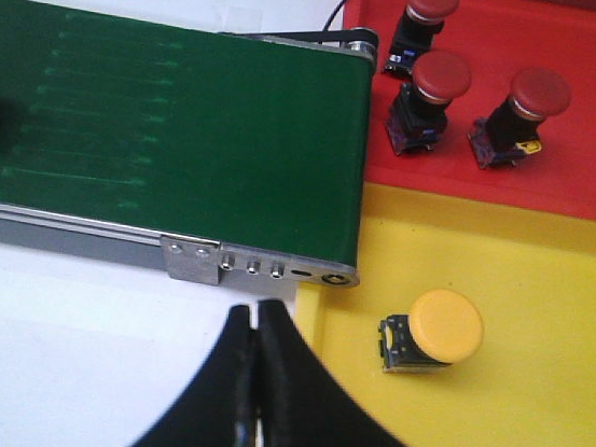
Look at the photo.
(1) My hand camera: how far up or down to the yellow tray @ (536, 386) from my aim? (Unit: mm) A rough figure will do. Format: JSON Count up as positive.
Solution: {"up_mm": -156}
(2) The red tray @ (514, 185) sits on which side of the fingers, left or right? Format: JSON
Solution: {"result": "right"}
(3) How big is the sideways gap from the hand to the yellow tray @ (536, 386), and which way? (Unit: mm) A rough figure will do. Format: JSON Count left as positive.
Solution: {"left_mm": -173}
(4) Determine if the end effector, advanced 200mm along its pointing direction, would still be short of the red tray @ (514, 185). Format: JSON
Solution: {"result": true}
(5) The yellow tray @ (536, 386): still ahead of the fingertips after they advance 300mm in the direction they face? Format: JSON
Solution: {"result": false}
